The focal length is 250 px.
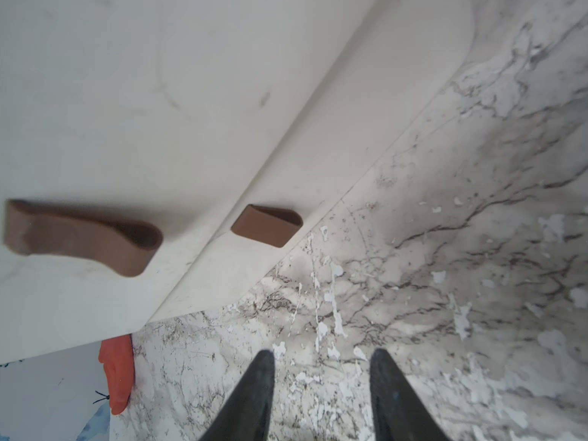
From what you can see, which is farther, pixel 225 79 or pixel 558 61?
pixel 558 61

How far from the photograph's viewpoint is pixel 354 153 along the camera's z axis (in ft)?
0.434

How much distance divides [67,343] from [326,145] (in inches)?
7.23

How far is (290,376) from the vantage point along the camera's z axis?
18.8 cm

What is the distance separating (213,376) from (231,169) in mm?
237

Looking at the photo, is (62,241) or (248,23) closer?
(248,23)

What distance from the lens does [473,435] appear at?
10.9 centimetres

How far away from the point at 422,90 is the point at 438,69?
0.010 metres

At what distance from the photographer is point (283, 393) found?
0.192m

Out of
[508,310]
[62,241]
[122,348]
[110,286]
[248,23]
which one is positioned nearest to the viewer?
[248,23]

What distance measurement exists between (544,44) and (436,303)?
0.116m

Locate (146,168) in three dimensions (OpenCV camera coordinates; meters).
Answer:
(-0.044, -0.015, 0.081)

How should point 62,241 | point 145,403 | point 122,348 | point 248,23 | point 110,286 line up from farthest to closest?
point 122,348, point 145,403, point 110,286, point 62,241, point 248,23

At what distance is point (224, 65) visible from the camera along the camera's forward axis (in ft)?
0.209

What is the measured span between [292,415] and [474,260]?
0.160 metres

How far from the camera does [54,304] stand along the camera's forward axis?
0.124m

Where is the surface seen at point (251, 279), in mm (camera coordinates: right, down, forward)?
(-33, 44, 209)

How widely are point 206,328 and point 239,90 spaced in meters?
0.256

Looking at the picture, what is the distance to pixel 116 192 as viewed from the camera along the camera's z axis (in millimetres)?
84

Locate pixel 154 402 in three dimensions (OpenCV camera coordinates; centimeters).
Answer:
(-18.4, 22.7, 35.5)

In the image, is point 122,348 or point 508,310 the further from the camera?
point 122,348

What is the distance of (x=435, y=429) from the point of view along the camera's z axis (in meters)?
0.058

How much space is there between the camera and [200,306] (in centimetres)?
21.3
